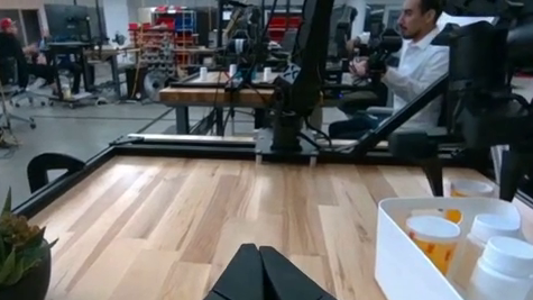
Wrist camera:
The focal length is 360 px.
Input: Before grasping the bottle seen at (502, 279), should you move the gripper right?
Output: Yes.
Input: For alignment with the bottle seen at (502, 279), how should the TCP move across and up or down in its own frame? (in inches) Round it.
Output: Right by 8 in, down by 4 in.
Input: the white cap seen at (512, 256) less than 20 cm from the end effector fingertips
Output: No.
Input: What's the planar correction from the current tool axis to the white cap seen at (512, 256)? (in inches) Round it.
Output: Right by 9 in, down by 3 in.
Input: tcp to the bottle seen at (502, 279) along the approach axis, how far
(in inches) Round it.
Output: ~6 in.
